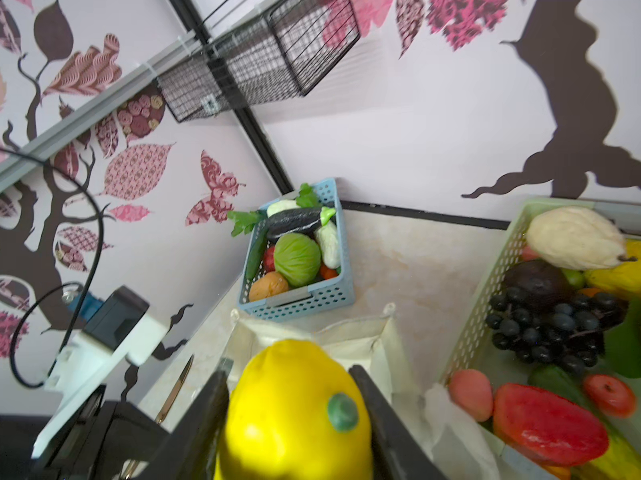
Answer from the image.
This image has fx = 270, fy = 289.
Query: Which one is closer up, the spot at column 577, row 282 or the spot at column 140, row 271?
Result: the spot at column 577, row 282
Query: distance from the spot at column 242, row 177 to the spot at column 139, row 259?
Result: 31.5 centimetres
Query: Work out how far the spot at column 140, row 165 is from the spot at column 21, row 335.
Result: 36.1 centimetres
